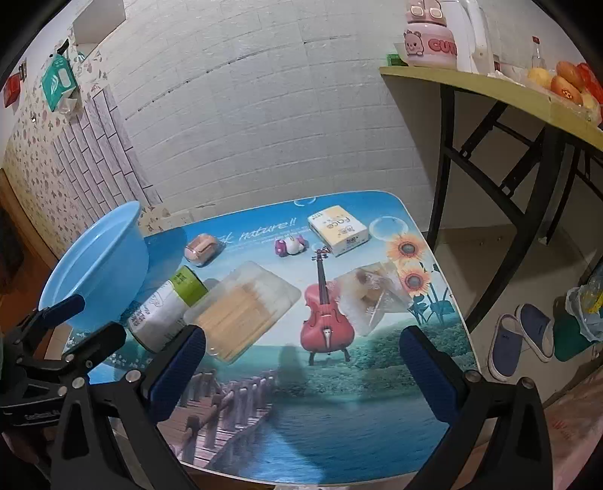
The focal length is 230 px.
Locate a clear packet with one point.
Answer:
(372, 298)

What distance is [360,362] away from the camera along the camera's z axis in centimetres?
16.5

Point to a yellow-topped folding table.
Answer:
(490,90)

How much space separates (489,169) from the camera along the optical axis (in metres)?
0.629

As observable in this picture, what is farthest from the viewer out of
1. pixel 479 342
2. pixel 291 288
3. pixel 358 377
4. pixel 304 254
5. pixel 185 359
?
pixel 479 342

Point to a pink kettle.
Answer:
(430, 40)

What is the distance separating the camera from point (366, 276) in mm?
199

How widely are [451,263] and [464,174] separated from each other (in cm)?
38.8

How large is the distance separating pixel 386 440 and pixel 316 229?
8.93 inches

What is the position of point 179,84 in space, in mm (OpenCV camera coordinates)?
(-394, -557, 501)

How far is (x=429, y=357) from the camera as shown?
75 millimetres

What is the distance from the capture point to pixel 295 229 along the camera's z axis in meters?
0.306

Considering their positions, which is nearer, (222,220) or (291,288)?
(291,288)

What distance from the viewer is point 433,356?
7.4 centimetres

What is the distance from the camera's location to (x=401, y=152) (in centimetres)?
66.4

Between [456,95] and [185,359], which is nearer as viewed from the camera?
[185,359]

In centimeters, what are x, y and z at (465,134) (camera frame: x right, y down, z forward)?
(55.1, -41.9, 55.0)

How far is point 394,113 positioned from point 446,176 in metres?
0.255

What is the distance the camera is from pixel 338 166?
72.8 cm

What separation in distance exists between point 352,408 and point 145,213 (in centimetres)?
111.0
